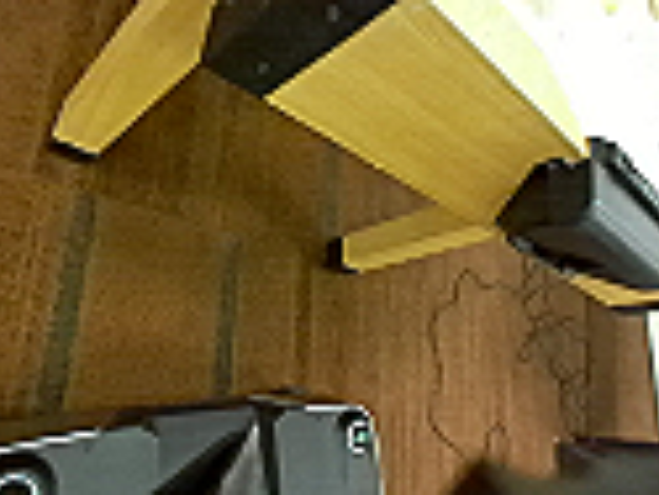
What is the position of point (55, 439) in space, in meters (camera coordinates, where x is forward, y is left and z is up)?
(0.552, 0.318, -0.224)

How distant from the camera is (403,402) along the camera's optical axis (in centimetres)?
136.2

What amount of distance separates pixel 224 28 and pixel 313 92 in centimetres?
7.3

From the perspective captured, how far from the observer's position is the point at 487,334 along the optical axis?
1.735m

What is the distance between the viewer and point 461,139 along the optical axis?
38.6 cm

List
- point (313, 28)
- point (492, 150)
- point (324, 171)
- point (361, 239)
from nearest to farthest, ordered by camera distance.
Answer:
point (313, 28) < point (492, 150) < point (361, 239) < point (324, 171)

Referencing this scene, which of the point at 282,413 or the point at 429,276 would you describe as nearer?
the point at 282,413

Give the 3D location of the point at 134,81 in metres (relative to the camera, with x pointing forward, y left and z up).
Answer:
(0.662, 0.271, 0.231)

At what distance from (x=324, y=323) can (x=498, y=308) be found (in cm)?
89.3

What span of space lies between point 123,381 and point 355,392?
1.958 feet

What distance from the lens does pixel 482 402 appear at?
1634mm

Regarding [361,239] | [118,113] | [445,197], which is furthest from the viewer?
[361,239]

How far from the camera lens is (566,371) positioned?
2.115m

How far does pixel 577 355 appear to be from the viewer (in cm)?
222.6

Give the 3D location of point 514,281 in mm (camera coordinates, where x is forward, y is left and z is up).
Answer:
(1947, -749, -139)

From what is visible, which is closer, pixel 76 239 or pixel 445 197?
pixel 445 197

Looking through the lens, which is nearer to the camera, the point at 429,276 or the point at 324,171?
the point at 324,171

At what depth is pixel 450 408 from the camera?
150.4 centimetres

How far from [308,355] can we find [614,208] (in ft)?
2.837

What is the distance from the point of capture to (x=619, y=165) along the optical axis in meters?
0.404

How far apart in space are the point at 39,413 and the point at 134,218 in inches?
14.89

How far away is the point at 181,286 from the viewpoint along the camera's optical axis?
981 millimetres

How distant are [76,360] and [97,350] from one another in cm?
3.7
